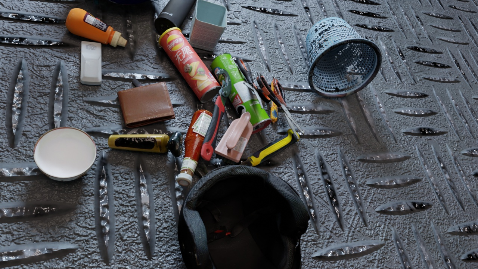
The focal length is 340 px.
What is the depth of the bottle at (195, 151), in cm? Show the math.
Edge pixels: (204, 109), (180, 185)
Physical span across the view ~ 18.9 cm
Span in the image = sqrt((204 - 180)**2 + (185 - 109)**2) = 80 px
Distance from the camera = focal length * physical span / span in the image = 340 * 18.9 / 80 = 80.3 cm
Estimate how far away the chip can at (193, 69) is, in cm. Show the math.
Edge pixels: (164, 31), (212, 98)
Physical span across the view ~ 22.5 cm
Span in the image = sqrt((212 - 164)**2 + (98 - 31)**2) = 82 px
Distance from the camera = focal length * physical span / span in the image = 340 * 22.5 / 82 = 93.3 cm
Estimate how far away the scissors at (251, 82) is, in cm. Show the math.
Edge pixels: (236, 58), (267, 104)
Physical span across the view ~ 15.1 cm
Span in the image = sqrt((267 - 236)**2 + (104 - 58)**2) = 55 px
Distance from the camera = focal length * physical span / span in the image = 340 * 15.1 / 55 = 93.3 cm
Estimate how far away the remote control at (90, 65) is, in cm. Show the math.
Edge pixels: (91, 41), (90, 85)
Physical span across the view ~ 10.8 cm
Span in the image = sqrt((91 - 90)**2 + (85 - 41)**2) = 44 px
Distance from the camera = focal length * physical span / span in the image = 340 * 10.8 / 44 = 83.5 cm
